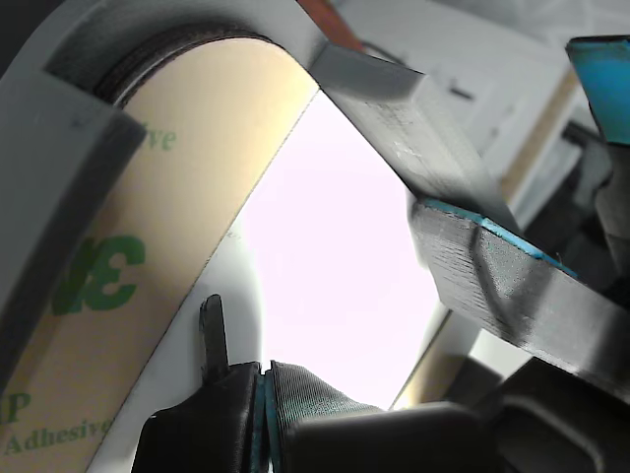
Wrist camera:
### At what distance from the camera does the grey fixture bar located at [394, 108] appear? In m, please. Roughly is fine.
0.11 m

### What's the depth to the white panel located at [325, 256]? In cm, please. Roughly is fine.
13 cm

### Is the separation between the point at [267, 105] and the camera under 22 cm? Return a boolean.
true

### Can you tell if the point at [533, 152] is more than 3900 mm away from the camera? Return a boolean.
false

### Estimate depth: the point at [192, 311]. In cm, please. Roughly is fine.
11 cm

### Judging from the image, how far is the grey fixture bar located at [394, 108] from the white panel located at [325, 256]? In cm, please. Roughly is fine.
4 cm

